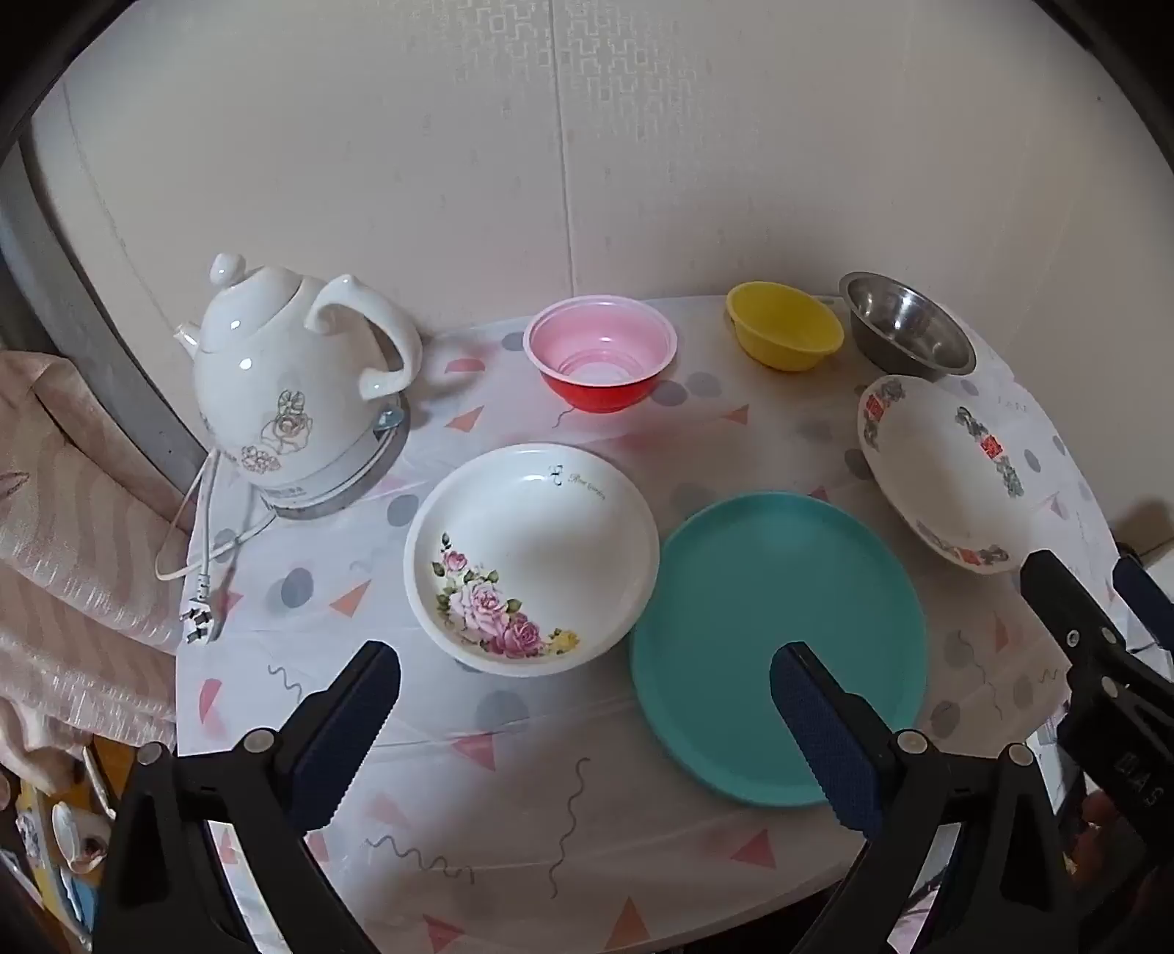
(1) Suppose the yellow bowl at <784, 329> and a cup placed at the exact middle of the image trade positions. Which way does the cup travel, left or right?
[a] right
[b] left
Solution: a
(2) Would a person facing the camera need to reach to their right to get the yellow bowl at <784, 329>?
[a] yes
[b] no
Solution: b
